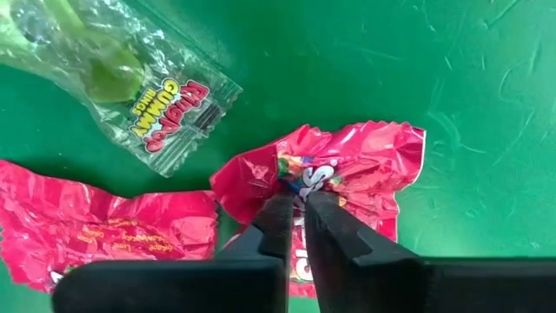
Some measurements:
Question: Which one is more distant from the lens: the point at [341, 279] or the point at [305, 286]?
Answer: the point at [305, 286]

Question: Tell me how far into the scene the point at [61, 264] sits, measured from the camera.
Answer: 11.2 cm

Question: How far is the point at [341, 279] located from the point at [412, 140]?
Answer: 5.8 cm

